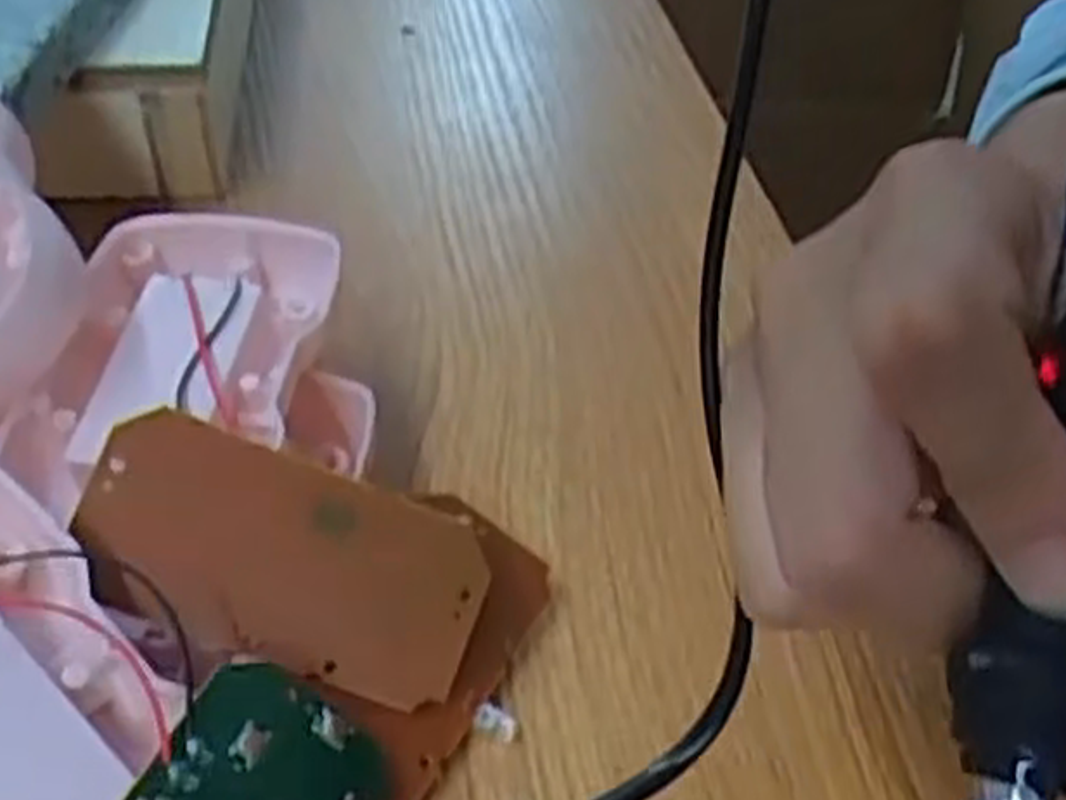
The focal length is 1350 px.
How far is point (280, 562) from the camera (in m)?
0.253
